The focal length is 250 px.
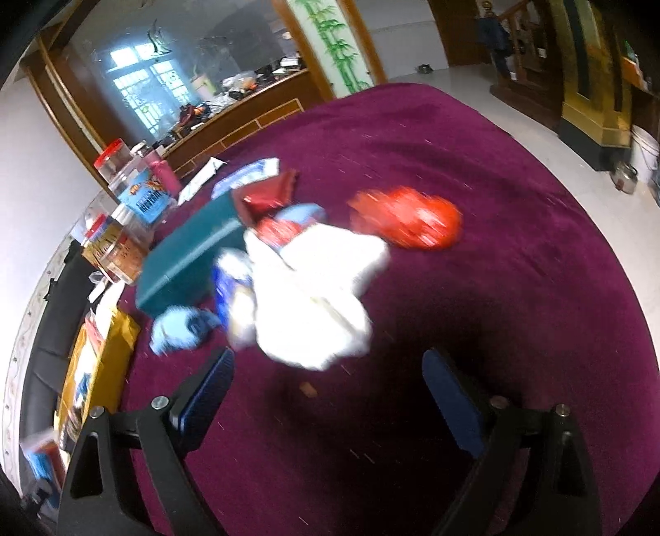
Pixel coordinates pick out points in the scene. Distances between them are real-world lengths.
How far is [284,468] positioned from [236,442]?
0.042 meters

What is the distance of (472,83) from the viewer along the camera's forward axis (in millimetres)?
2101

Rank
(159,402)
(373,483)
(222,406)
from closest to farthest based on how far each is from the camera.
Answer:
(159,402) → (373,483) → (222,406)

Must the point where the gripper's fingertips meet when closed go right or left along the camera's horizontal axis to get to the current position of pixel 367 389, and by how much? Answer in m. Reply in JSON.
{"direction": "right", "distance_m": 0.021}

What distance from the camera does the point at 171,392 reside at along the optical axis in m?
0.185

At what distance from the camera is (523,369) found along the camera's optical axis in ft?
0.327

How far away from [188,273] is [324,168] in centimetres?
20.6

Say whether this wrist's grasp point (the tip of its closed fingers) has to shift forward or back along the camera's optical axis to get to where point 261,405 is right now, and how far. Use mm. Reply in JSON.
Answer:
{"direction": "forward", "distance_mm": 20}

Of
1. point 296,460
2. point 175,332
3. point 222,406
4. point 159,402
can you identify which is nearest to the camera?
point 159,402

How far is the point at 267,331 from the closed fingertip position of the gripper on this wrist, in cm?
4.2

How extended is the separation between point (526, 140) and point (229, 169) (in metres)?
1.956

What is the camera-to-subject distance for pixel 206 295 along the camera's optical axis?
23.4 centimetres

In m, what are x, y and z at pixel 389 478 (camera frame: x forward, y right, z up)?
(0.096, 0.031, -0.103)

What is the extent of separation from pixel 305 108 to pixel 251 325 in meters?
1.093

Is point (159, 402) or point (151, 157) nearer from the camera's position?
point (159, 402)

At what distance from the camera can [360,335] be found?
0.144 metres

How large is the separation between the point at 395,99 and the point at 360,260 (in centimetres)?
39.6

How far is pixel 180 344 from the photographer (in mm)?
187

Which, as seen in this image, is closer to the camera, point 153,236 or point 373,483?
point 373,483

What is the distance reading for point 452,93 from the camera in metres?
2.037

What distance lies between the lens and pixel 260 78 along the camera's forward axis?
85.6cm

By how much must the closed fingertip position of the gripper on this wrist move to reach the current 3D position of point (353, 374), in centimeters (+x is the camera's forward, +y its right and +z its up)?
(1.2, 1.3, -2.0)

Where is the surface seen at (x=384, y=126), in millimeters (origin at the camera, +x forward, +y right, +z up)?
(319, 81, 222)

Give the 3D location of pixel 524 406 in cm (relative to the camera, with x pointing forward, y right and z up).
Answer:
(8.8, 10.0, -6.6)

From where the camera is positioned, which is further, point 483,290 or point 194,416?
point 483,290

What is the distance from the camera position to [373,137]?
12.10 inches

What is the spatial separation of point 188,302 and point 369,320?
0.602 feet
